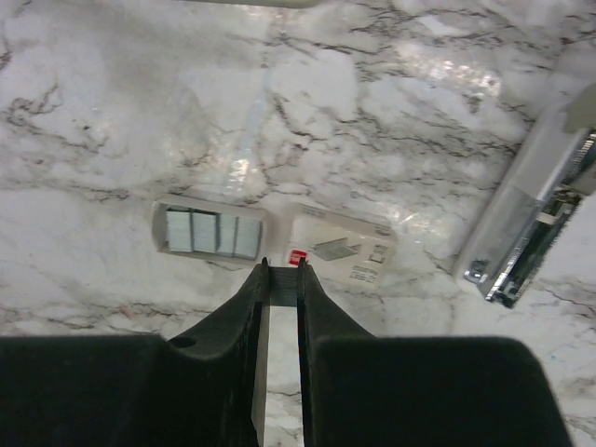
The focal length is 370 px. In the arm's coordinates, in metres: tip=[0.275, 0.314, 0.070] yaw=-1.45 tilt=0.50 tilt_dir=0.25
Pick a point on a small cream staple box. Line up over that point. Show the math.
Small cream staple box: pixel (348, 250)
Where the gripper would land: (293, 236)
Offset right in the image ≈ 0.027 m
Offset up in the image ≈ -0.007 m
Image right, in the arm's axes = (cos(yaw), sin(yaw)) = (cos(-1.45), sin(-1.45)) = (0.121, -0.993)
Image up, in the arm's axes = (-sin(yaw), cos(yaw)) = (0.993, 0.121)
Move = offset right × image right + offset up × image up = 0.027 × (0.121, -0.993) + (-0.007) × (0.993, 0.121) = (-0.004, -0.028) m
Goal = tip + move = (0.275, 0.314) + (-0.004, -0.028) = (0.271, 0.286) m
Length of the move = √((-0.004)² + (-0.028)²) = 0.028 m
Lined up before the move (within 0.02 m)? 0.028 ≥ 0.02, so no
